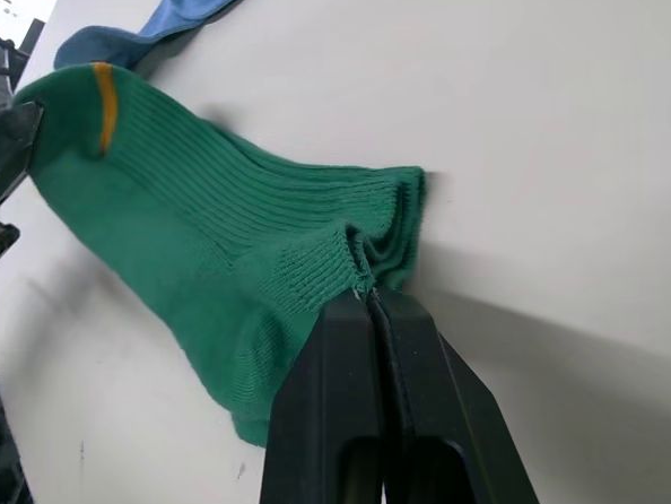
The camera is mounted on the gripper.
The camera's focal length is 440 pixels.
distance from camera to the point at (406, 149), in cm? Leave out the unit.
13.8

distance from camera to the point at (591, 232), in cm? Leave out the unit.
10.3

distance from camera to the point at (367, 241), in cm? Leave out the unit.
12.0

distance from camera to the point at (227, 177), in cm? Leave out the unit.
18.0

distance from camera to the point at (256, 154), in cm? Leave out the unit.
17.6

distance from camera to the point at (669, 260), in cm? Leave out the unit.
9.3

